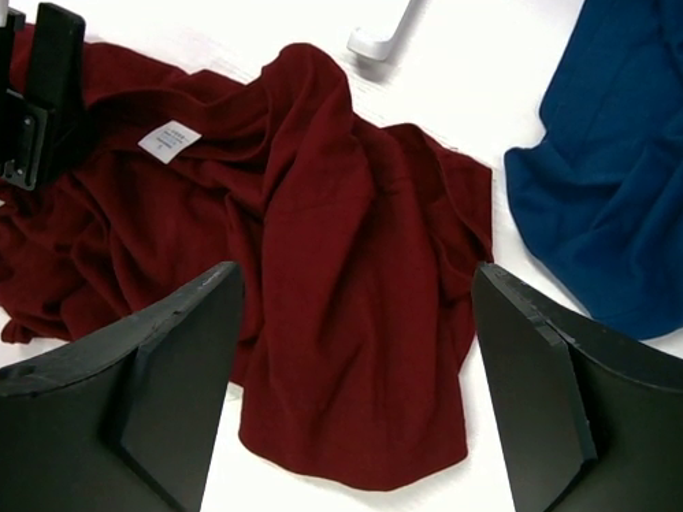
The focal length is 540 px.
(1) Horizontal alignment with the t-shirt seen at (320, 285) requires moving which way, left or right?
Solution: left
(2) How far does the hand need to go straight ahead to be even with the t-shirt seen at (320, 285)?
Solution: ~82 millimetres
